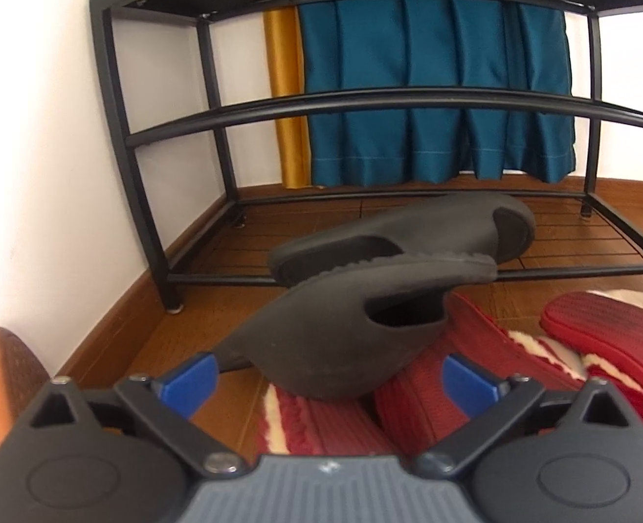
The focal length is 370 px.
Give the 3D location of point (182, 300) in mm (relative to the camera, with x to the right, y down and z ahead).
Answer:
(-220, 61, 546)

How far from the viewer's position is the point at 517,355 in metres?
0.22

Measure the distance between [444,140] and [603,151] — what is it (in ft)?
1.46

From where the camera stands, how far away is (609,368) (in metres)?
0.21

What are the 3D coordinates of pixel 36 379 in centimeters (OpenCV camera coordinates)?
(-25.2, 10.2, 23.6)

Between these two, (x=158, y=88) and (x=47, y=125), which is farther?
(x=158, y=88)

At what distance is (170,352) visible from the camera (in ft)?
1.44

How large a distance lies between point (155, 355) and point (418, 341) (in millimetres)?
358

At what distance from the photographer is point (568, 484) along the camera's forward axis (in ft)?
0.14

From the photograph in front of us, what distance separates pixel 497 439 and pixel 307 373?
0.563 feet

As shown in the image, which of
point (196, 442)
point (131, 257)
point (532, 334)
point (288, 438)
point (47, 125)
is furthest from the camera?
point (131, 257)

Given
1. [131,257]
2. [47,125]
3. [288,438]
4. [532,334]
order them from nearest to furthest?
[288,438], [47,125], [532,334], [131,257]

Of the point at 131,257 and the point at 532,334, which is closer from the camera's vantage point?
the point at 532,334

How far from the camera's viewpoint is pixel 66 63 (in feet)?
0.99

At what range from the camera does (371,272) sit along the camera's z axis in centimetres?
18.7

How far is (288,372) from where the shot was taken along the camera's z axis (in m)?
0.23

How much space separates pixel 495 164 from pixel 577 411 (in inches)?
25.26

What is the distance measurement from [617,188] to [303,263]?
0.82 meters

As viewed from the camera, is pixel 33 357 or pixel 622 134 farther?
pixel 622 134

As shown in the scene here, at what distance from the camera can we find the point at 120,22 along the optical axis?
37.7 centimetres

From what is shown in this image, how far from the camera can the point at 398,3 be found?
535 millimetres

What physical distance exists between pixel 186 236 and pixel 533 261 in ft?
1.90

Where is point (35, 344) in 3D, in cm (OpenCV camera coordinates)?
(-29.3, 8.3, 28.0)
